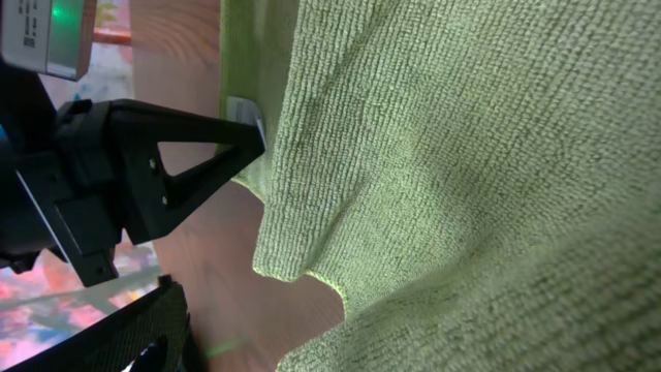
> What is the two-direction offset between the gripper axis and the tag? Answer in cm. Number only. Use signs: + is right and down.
(-5.1, -2.6)
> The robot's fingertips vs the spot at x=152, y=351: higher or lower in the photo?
higher
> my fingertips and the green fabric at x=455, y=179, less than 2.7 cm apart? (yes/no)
no
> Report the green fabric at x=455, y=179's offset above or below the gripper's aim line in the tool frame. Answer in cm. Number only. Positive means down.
-3.1
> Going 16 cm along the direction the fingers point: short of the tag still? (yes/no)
no
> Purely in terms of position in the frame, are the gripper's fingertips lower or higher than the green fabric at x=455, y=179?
lower
